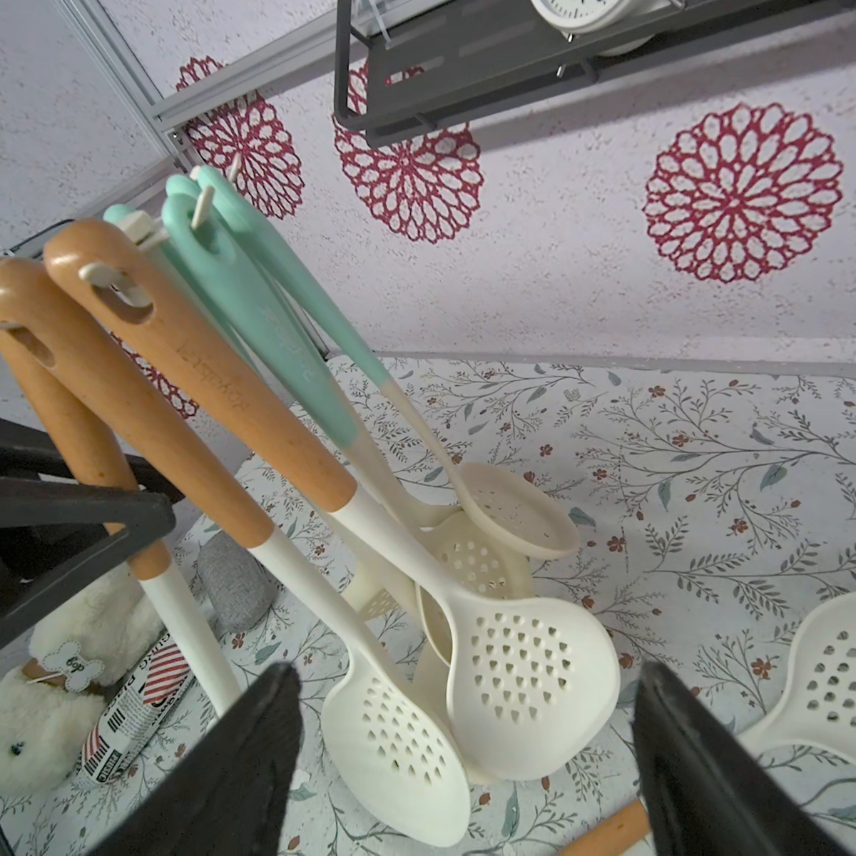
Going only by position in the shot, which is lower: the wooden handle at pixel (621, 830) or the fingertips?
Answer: The wooden handle at pixel (621, 830) is lower in the shot.
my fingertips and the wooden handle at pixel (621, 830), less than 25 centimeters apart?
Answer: No
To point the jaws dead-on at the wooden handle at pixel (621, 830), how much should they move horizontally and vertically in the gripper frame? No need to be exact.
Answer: Shift 10 centimeters right and 28 centimeters down.
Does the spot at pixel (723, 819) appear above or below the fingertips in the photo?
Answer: In the photo, the spot at pixel (723, 819) is below the fingertips.
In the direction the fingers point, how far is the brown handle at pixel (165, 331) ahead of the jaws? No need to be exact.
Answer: Around 8 centimeters forward.
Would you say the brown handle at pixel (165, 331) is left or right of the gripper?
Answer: Should be left.
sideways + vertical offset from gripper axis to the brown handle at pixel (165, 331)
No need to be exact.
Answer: It's 10 centimeters left and 4 centimeters up.
